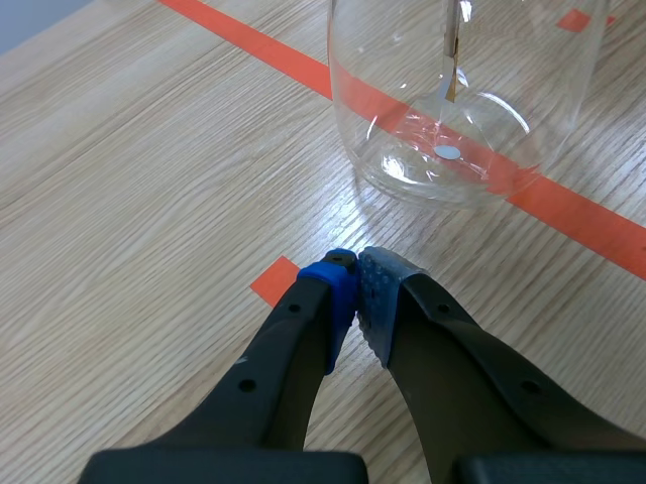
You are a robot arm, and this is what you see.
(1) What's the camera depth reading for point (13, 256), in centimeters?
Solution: About 20.9 cm.
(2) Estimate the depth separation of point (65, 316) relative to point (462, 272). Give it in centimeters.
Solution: About 2.9 cm.
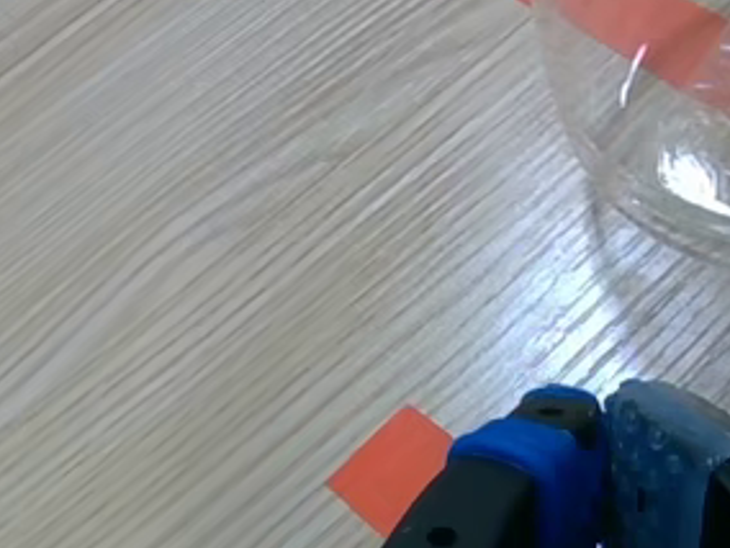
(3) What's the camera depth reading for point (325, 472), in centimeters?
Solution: About 17.0 cm.
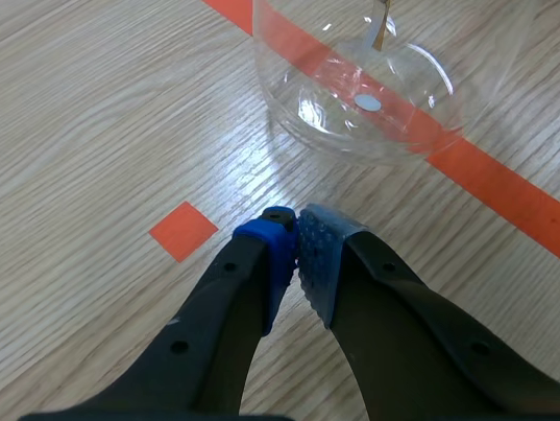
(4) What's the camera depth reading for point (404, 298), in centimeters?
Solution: About 8.0 cm.
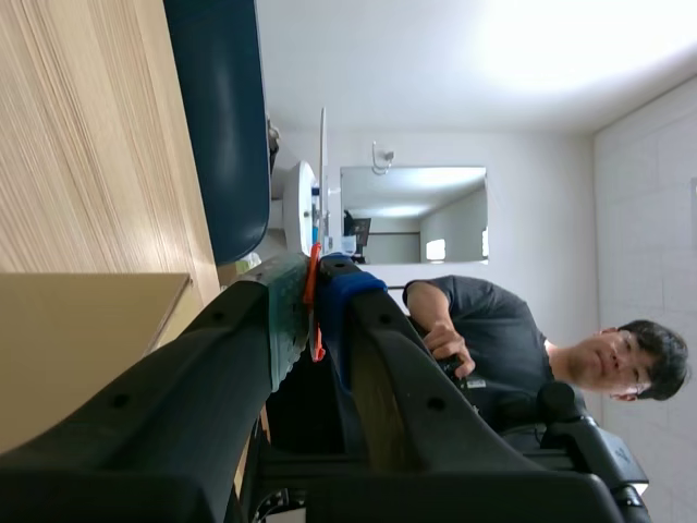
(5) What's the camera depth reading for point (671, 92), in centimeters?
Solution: About 201.2 cm.
